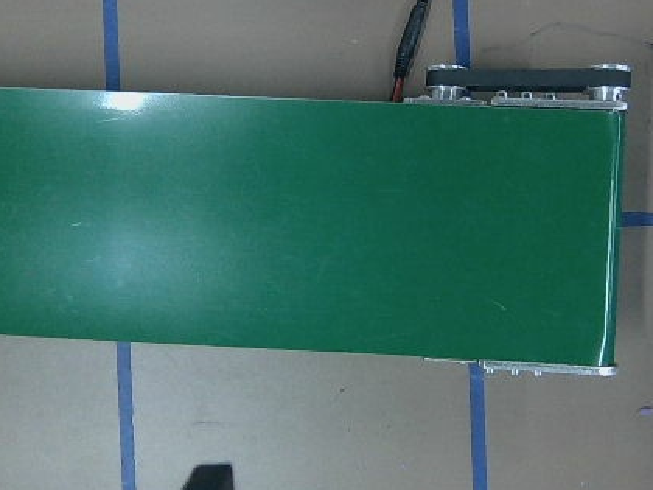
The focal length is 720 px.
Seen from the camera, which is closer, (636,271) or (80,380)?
(636,271)

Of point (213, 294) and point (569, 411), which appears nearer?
point (213, 294)

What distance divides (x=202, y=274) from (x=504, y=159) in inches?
7.67

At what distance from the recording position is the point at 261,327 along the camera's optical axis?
1.462ft

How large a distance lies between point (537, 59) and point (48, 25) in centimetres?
34.2

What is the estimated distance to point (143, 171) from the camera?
1.468ft

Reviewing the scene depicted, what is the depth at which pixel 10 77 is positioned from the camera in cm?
52.5

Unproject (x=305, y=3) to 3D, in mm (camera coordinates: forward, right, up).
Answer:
(493, -15, 167)

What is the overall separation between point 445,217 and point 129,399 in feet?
0.867

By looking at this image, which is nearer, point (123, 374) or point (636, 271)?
point (636, 271)

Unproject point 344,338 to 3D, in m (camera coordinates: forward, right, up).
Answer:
(0.439, 0.011, -0.056)

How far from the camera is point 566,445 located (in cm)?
49.2

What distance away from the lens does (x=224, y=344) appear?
1.475ft

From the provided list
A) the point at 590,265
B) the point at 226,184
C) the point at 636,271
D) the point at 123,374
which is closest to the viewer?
the point at 590,265

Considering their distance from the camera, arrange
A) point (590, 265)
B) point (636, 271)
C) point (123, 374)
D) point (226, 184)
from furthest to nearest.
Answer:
1. point (123, 374)
2. point (636, 271)
3. point (226, 184)
4. point (590, 265)

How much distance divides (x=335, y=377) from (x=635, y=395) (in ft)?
0.682

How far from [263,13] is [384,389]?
0.902 feet

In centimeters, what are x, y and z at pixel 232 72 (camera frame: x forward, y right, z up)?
(50.4, -6.5, 12.0)

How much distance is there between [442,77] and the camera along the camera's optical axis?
17.37 inches

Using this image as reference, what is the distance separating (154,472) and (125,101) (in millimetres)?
261

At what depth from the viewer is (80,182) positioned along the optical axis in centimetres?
45.2

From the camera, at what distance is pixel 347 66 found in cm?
49.2

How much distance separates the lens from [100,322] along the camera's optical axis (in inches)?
18.02
